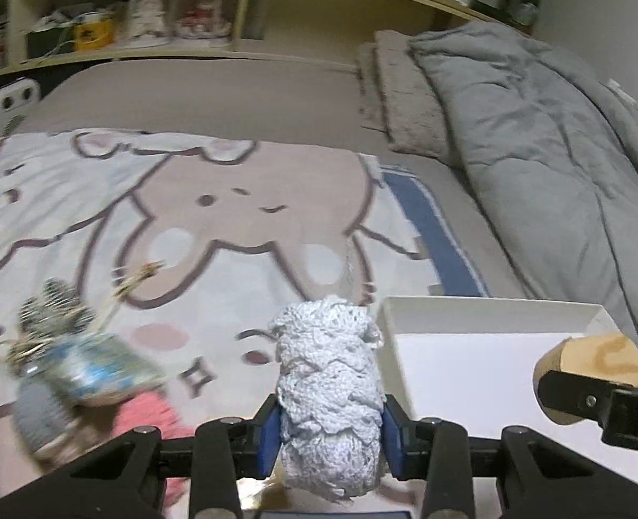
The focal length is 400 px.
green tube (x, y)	no green tube visible
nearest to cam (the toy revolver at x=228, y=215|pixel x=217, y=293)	toy revolver not visible
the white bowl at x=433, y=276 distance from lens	not in the image
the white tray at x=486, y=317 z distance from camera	14.9 in
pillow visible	yes
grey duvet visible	yes
